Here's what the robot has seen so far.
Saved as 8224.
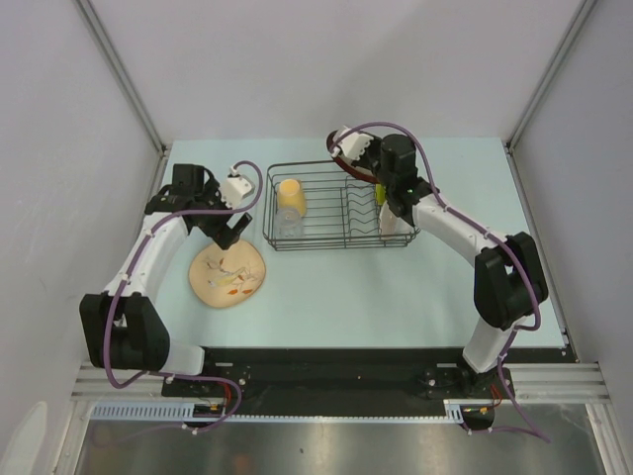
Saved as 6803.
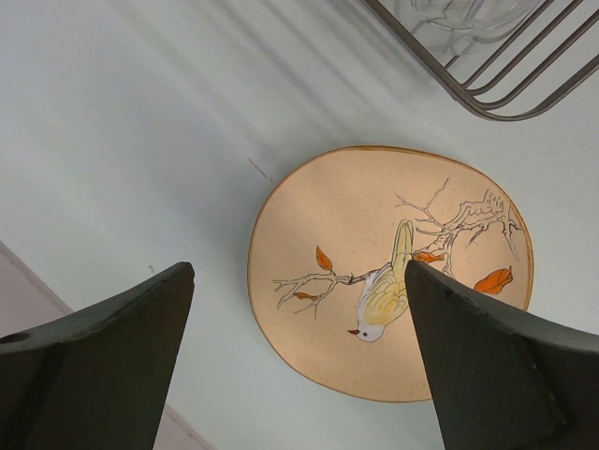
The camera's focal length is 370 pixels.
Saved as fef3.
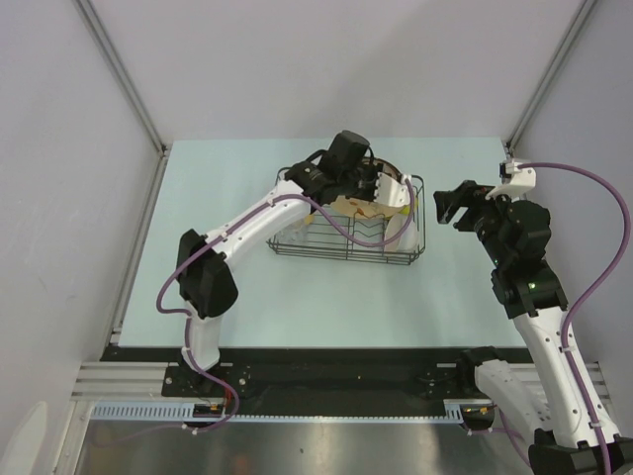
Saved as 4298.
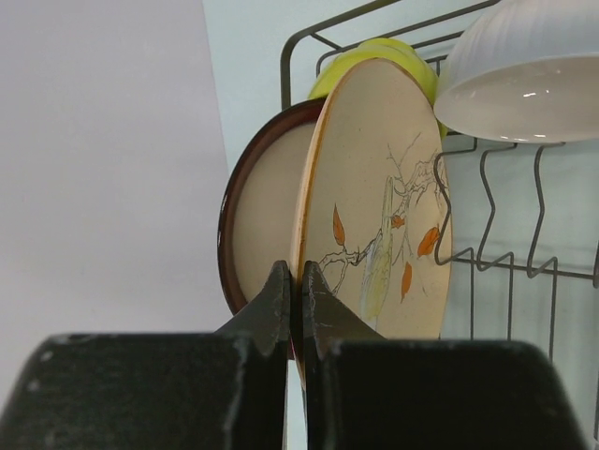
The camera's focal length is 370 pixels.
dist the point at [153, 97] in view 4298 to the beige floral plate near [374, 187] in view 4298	39.6 cm
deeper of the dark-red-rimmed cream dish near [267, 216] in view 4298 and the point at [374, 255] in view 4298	The dark-red-rimmed cream dish near [267, 216] in view 4298
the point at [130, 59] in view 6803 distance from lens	28.1 cm
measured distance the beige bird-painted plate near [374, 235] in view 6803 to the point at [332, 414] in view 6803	17.8 cm
